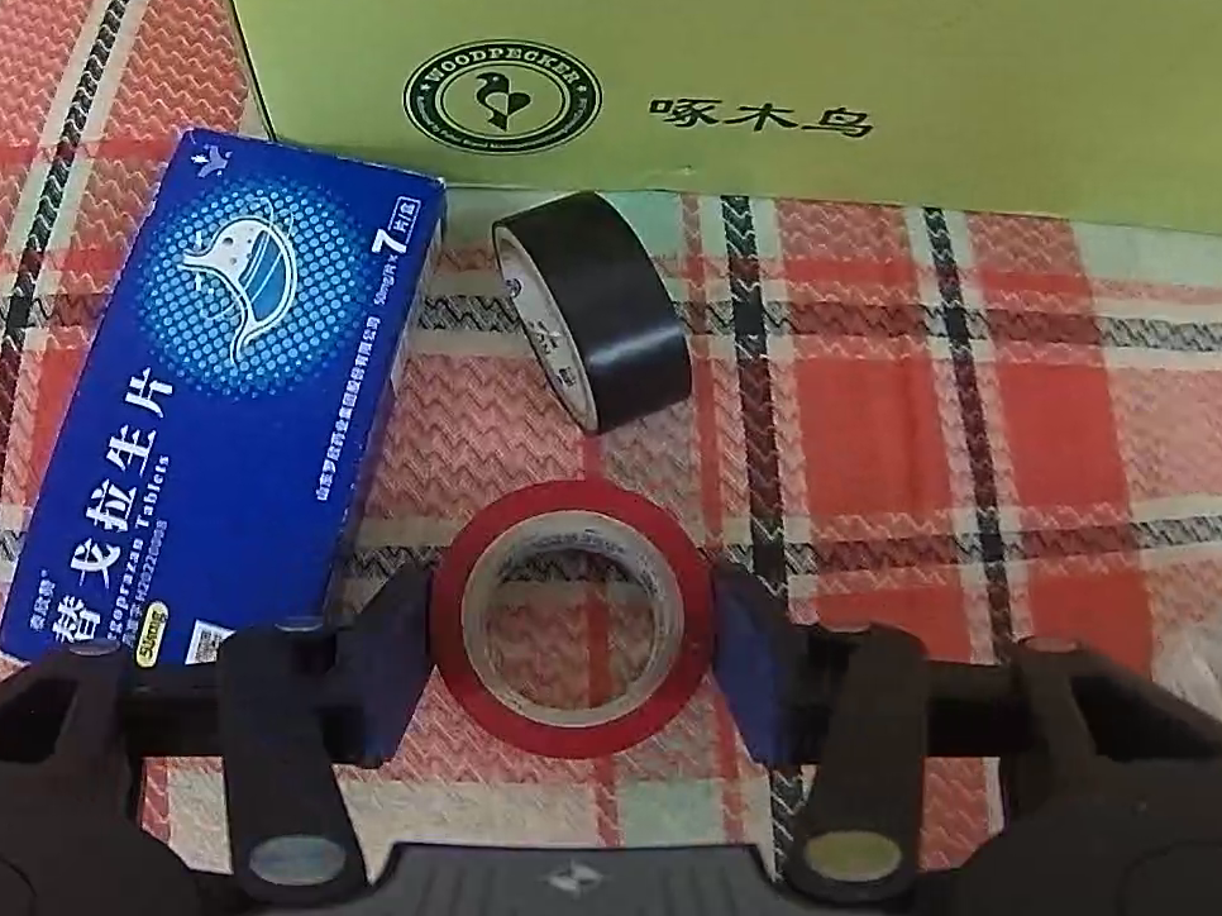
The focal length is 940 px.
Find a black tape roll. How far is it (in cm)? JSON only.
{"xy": [588, 296], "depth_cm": 15.9}
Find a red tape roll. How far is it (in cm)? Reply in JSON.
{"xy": [638, 537], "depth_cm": 14.3}
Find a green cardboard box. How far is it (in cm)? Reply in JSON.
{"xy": [476, 28], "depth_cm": 15.0}
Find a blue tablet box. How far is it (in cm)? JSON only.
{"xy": [203, 491], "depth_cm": 15.0}
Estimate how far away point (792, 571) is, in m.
0.174
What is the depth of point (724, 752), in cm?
15.9
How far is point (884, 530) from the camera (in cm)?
17.9
